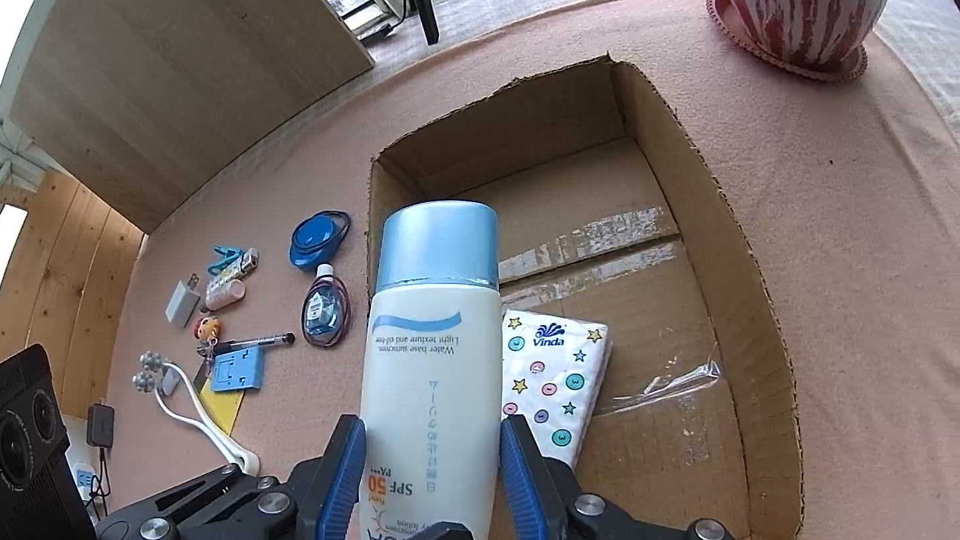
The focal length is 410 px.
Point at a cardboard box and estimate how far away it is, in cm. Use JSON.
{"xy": [618, 229], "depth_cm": 20.7}
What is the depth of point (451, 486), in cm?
10.4
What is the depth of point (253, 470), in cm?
29.0
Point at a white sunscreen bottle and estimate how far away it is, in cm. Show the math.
Pixel: (433, 342)
Edge pixels: (361, 413), (499, 418)
Span in the image = √((499 - 361)² + (418 - 413)²) = 138 px
Real span ≈ 3.9 cm
Depth = focal length × real span / span in the image = 410 × 3.9 / 138 = 11.6 cm
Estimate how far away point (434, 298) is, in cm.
11.0
